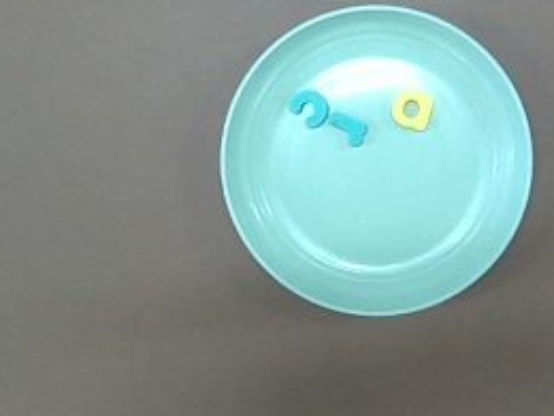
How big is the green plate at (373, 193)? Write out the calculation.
Physical size ≈ 19.6 cm
Edge pixels: (220, 161), (531, 161)
Size in pixels = 531 - 220 = 311 px
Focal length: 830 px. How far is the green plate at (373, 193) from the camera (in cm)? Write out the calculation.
Depth = focal length * physical size / size in pixels = 830 * 19.6 / 311 = 52.3 cm
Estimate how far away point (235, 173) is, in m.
0.528
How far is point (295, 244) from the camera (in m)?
0.537
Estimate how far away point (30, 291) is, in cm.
56.0
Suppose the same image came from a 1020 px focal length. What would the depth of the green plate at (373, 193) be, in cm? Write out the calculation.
Depth = focal length * physical size / size in pixels = 1020 * 19.6 / 311 = 64.3 cm
